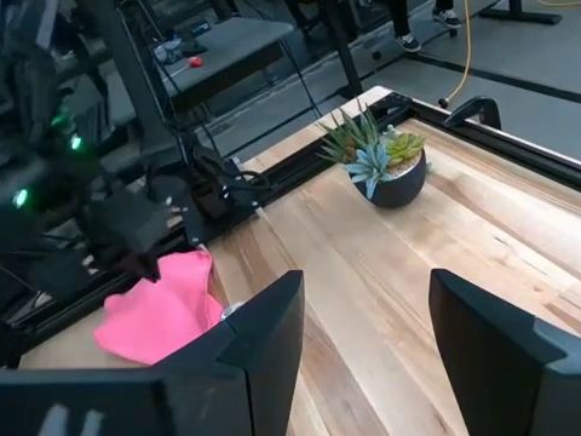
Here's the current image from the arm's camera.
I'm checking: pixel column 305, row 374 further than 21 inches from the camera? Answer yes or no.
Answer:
No
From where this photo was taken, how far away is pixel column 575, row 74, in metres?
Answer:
1.982
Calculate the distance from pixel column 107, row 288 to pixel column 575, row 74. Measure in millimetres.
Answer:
2462
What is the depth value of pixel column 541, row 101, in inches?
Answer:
76.3
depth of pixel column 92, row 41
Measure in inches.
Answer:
19.7
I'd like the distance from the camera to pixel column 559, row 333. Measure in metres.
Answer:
0.063
